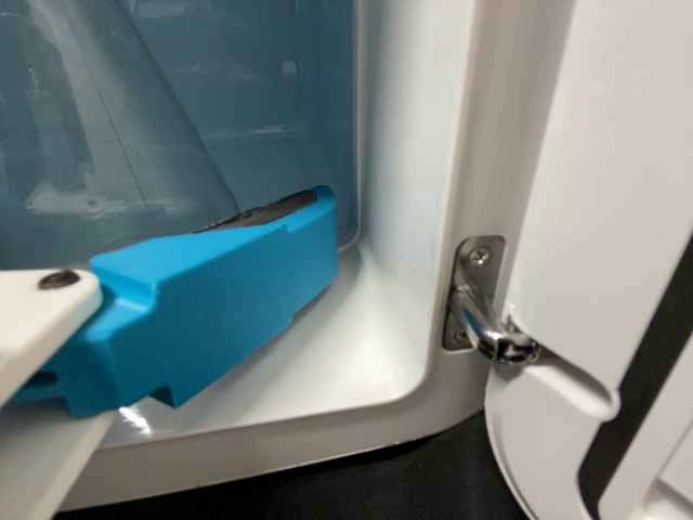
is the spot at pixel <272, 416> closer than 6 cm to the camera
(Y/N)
N.
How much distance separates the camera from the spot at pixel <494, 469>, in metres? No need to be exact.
0.14 m.
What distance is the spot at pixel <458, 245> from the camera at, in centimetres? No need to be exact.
11 cm.
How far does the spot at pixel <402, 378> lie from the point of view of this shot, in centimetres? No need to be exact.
14 cm.
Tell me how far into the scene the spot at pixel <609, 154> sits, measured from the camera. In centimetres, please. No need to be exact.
8 cm.
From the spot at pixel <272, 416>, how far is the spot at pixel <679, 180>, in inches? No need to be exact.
4 in.
